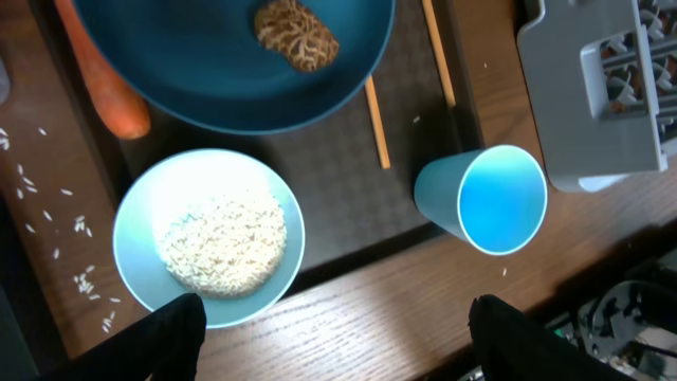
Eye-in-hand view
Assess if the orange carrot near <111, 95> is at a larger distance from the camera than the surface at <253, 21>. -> No.
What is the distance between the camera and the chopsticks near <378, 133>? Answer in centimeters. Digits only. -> 30
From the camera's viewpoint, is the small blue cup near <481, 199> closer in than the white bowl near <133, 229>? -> No.
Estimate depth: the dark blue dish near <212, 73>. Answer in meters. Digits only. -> 0.26
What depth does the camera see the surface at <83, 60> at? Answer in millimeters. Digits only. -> 217
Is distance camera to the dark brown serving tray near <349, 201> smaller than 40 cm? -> Yes.
